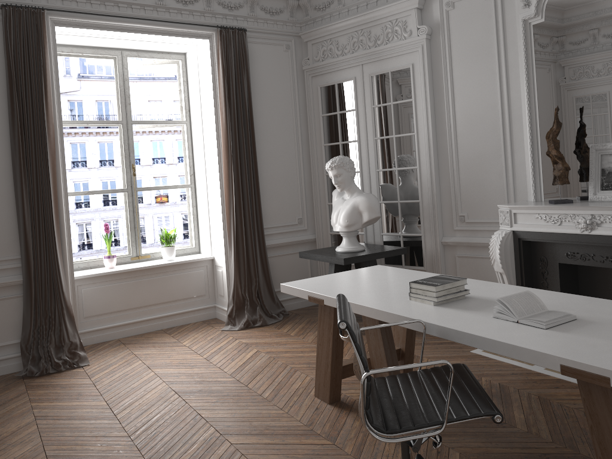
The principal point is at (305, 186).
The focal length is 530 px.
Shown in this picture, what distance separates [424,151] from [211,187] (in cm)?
231

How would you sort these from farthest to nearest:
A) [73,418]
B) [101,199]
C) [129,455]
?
[101,199]
[73,418]
[129,455]

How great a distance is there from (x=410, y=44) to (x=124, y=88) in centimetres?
306

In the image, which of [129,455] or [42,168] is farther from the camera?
[42,168]

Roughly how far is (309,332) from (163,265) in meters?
1.70

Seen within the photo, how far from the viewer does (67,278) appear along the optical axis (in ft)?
15.5

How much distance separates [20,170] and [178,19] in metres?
2.12

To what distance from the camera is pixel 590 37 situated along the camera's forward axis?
3977 mm

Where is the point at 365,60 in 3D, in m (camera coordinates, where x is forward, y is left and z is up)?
(5.51, -0.62, 1.32)

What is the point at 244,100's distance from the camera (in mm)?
5625

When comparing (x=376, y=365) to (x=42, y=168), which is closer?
(x=376, y=365)

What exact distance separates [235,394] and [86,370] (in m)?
1.53

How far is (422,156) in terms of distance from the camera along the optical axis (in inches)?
203

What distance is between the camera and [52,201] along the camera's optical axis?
15.1 ft

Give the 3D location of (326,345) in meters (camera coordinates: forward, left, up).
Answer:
(3.40, -0.13, -1.02)

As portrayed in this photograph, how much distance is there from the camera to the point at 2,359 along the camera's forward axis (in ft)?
14.6

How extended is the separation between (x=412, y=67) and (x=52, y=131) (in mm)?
3365

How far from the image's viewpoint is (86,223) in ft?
26.9

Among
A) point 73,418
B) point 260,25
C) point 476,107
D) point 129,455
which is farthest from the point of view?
point 260,25

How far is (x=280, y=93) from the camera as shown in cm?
601

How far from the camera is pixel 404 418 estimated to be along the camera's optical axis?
2.04m

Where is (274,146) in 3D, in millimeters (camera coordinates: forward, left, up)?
(5949, 353, 456)

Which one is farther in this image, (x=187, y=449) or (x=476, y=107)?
(x=476, y=107)
